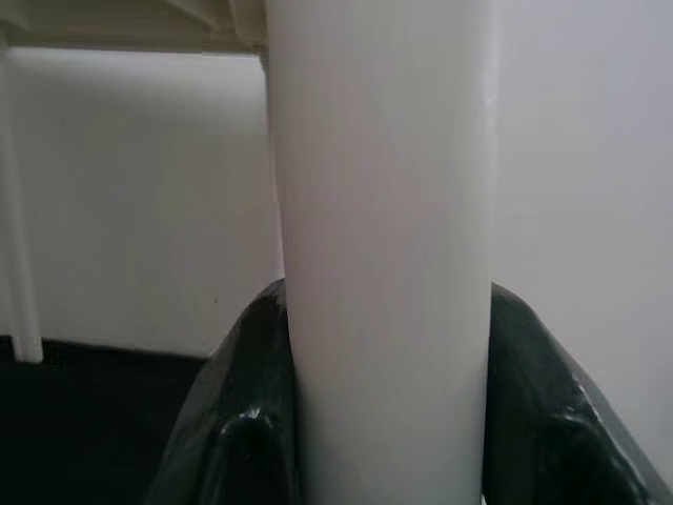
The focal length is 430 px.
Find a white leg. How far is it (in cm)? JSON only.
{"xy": [380, 123], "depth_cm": 5.9}
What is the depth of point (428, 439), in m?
0.06
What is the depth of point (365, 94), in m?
0.06
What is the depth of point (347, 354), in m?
0.06
